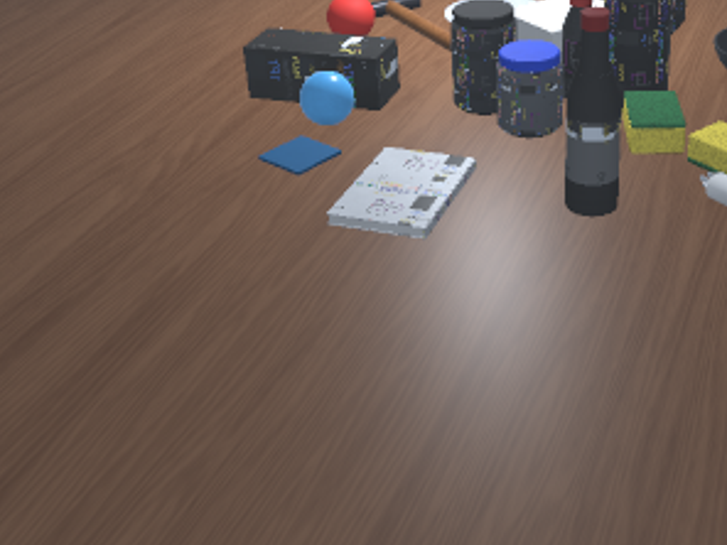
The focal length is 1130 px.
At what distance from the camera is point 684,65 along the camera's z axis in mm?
1583

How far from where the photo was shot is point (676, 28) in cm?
169.8

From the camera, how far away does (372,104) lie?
4.994ft

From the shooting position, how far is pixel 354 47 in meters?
1.522

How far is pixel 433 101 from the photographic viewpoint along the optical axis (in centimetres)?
153.8

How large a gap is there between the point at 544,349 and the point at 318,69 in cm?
63.2

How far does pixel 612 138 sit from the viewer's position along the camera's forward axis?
1198 millimetres

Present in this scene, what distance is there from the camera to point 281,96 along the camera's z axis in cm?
157.2

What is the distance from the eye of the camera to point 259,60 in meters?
1.553

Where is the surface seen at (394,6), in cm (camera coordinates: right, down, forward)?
(4.9, -43.2, 180.8)

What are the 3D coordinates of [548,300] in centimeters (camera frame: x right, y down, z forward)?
(18.4, 2.8, 111.5)

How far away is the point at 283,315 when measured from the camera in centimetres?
113.4

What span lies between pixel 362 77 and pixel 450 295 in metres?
0.474

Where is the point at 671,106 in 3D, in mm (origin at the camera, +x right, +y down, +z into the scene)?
(385, -206, 1375)
